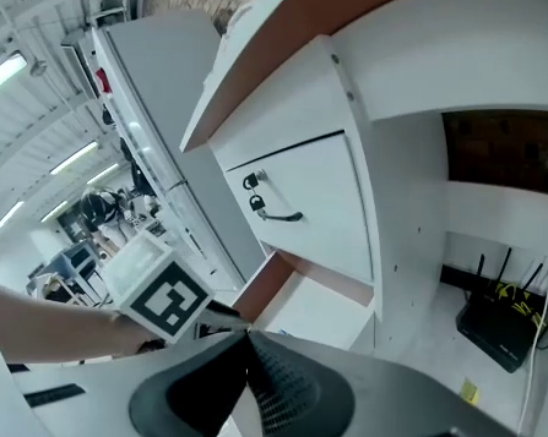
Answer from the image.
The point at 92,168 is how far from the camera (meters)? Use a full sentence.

The camera sees the point at 92,168 at a depth of 3.037 meters.

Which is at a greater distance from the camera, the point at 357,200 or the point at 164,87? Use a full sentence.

Of the point at 357,200 and the point at 164,87, the more distant from the viewpoint is the point at 164,87.

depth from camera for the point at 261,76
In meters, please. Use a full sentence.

From where the picture was taken, the point at 261,76 is about 0.174 meters away.

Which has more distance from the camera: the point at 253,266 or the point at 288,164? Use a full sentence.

Between the point at 288,164 and the point at 253,266, the greater distance from the camera belongs to the point at 253,266.

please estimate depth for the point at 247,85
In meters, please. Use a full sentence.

Seen from the camera, the point at 247,85 lies at a depth of 0.181 meters.

